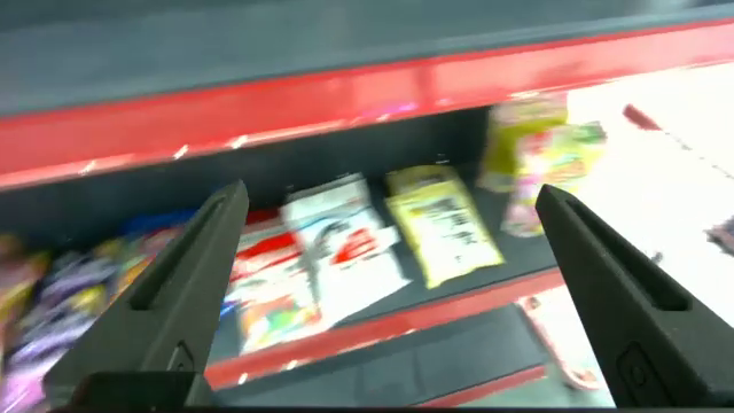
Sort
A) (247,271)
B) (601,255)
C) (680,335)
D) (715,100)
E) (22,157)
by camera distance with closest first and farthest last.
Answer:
(680,335) < (601,255) < (22,157) < (247,271) < (715,100)

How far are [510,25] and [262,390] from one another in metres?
0.874

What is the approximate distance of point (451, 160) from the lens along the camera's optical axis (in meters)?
0.793

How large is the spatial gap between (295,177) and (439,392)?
595 millimetres

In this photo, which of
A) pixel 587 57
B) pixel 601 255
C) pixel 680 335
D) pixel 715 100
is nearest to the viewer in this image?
pixel 680 335

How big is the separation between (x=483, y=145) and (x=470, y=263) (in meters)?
0.291

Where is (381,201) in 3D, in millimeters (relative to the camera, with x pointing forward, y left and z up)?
(730, -35, 26)

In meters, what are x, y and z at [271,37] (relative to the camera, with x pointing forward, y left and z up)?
(0.293, 0.072, 0.139)

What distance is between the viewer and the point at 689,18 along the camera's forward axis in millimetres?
317

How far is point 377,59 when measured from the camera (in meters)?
0.268

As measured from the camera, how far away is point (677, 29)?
31.7 centimetres

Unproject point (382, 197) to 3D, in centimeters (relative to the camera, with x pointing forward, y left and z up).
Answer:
(73.5, -3.7, 3.3)

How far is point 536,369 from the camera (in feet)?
3.010

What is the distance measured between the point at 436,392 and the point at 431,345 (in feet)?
0.355

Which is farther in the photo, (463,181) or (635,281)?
(463,181)

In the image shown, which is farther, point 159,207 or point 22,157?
point 159,207

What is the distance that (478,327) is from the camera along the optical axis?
969mm

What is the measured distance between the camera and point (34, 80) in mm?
254

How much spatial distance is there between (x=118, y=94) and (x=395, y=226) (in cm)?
50.3

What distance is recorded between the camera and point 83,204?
62.1 cm

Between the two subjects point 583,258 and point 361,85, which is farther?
point 361,85

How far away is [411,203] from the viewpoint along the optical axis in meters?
0.691

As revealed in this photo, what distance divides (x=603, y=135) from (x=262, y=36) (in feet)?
1.833
